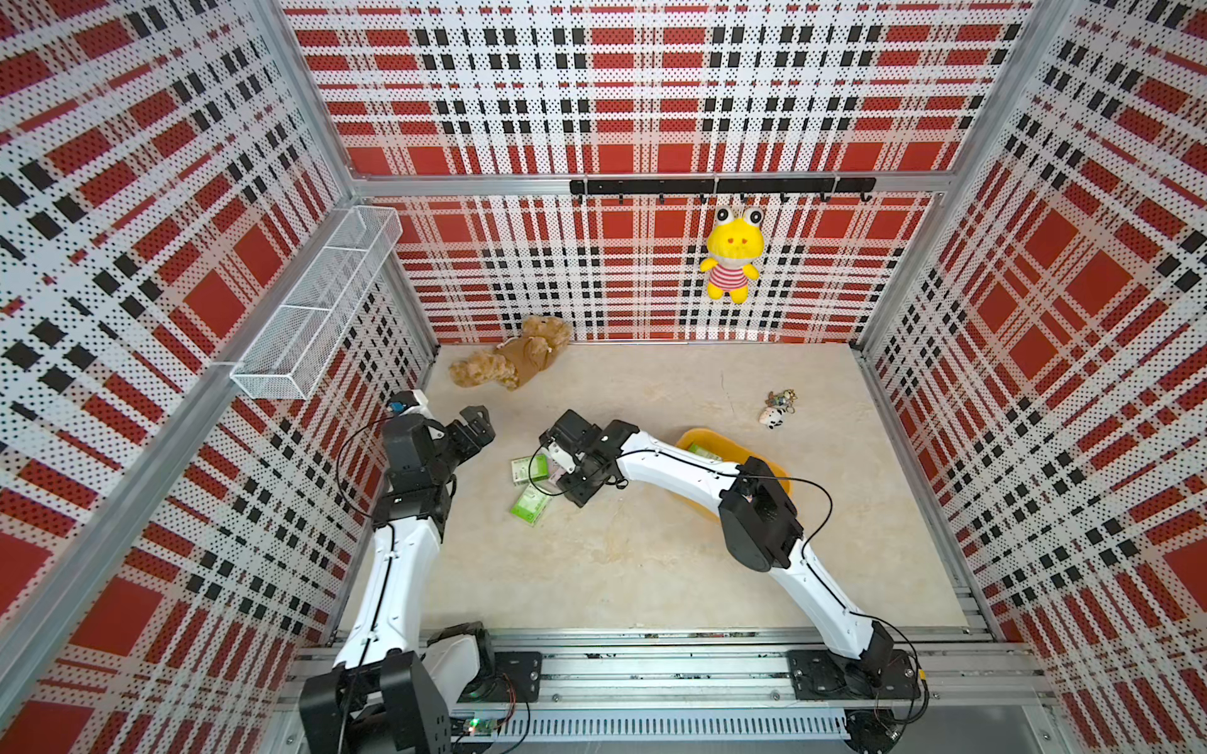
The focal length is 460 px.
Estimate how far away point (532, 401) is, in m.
1.121
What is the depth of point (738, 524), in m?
0.559
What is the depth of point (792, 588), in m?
0.624
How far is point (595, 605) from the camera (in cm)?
82.8
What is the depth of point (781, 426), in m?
1.068
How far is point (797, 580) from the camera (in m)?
0.605
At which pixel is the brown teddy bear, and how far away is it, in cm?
(541, 339), 106.9 cm
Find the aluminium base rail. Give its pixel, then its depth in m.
(616, 690), 0.740 m
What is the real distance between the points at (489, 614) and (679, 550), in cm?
36.5
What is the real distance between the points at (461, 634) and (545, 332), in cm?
69.0
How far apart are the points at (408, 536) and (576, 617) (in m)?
0.405
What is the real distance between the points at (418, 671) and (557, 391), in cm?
77.5
